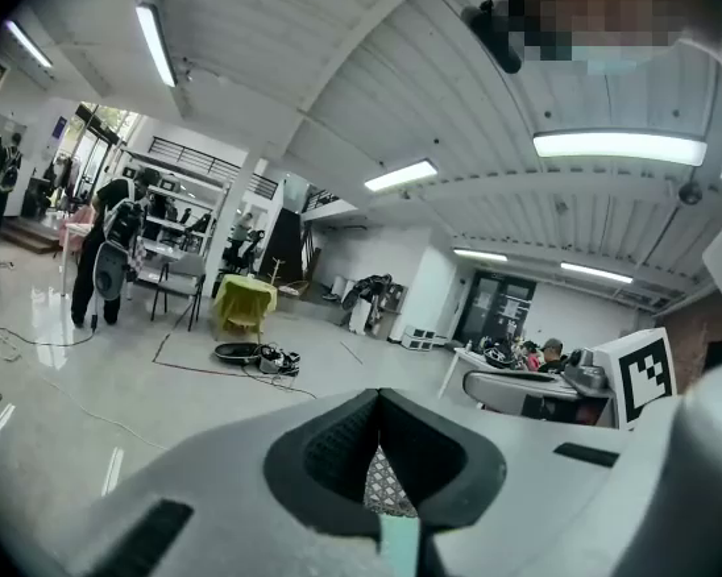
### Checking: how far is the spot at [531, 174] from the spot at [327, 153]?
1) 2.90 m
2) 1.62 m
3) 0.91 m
1) 2.90 m

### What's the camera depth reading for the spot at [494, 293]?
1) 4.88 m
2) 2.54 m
1) 4.88 m

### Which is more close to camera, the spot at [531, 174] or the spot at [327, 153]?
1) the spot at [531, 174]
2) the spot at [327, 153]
1) the spot at [531, 174]

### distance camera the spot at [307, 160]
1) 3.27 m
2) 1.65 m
1) 3.27 m

